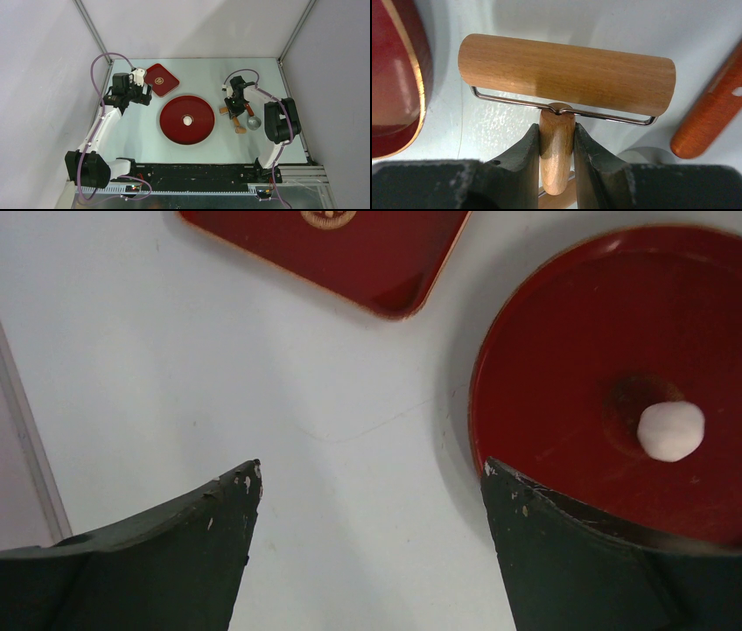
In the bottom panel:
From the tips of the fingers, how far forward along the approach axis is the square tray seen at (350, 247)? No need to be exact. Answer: Approx. 0.25 meters.
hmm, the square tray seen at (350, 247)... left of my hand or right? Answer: Left.
